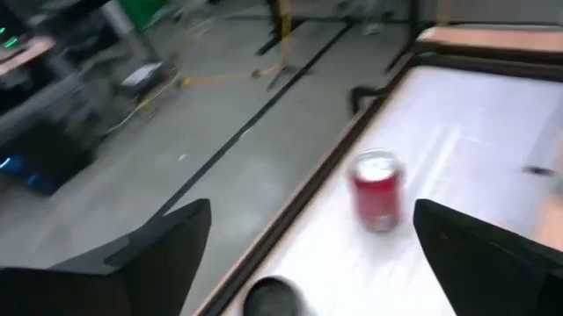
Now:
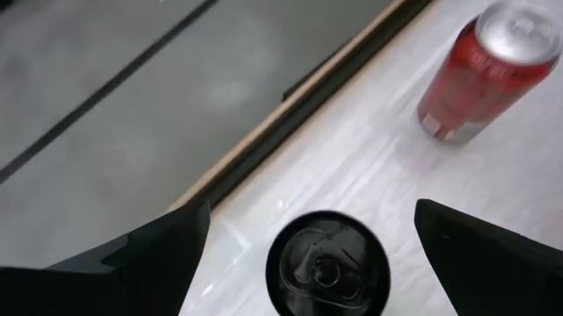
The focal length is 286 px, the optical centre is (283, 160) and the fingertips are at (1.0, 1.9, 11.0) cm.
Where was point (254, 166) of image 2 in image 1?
[252, 270]
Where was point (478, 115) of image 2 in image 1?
[384, 211]
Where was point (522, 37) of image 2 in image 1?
[376, 167]
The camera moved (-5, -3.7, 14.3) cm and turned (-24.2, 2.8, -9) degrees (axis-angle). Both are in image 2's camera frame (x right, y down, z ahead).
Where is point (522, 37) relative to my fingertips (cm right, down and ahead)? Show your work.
In image 1: (376, 167)
Lens distortion: small
Corrected for the turn = (376, 167) rotated by (24.2, -2.8, 9) degrees = (374, 56)
Disparity in x = 374 - 522 = -148 px
Pixels from centre = 374 - 283 = 91 px
Depth = (focal length * move right - pixels from centre * move ahead) / disparity = (286 * (-5) - 91 * 14.3) / (-148) = (-1430 - 1301.3) / (-148) = -2731.3 / (-148) = 18.5 cm
Right of the camera ≈ 15.6 cm
Down from the camera ≈ -8.1 cm
Offset = (right, down, depth) - fingertips = (15.6, -8.1, 18.5) - (1.0, 1.9, 11.0) = (14.6, -10.0, 7.5) cm
If I closed now, would that point be between the fingertips? no
